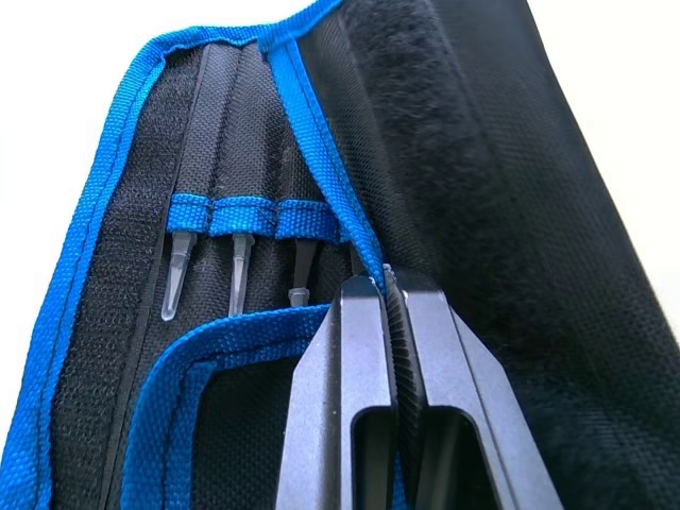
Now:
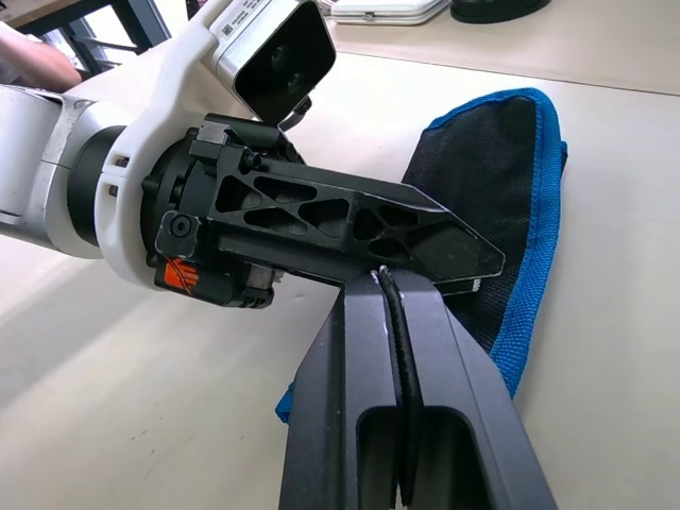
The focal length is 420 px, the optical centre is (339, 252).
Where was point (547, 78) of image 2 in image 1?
out of view
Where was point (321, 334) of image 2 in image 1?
on the gripper
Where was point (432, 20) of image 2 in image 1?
out of view
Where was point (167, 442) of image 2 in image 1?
out of view
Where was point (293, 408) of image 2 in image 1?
on the gripper
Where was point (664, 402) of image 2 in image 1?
out of view
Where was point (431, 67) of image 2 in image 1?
out of view
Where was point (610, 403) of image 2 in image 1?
out of view
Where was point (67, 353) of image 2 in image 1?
out of view
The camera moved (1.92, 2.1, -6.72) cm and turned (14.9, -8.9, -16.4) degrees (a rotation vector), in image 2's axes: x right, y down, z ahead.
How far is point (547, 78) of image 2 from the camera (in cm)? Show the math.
Same point in image 1: out of view, so can't triangulate
Estimated depth ≈ 24.2 cm
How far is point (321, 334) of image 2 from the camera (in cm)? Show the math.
Same point in image 1: it moves with the camera, so can't triangulate
Estimated depth ≈ 7.3 cm
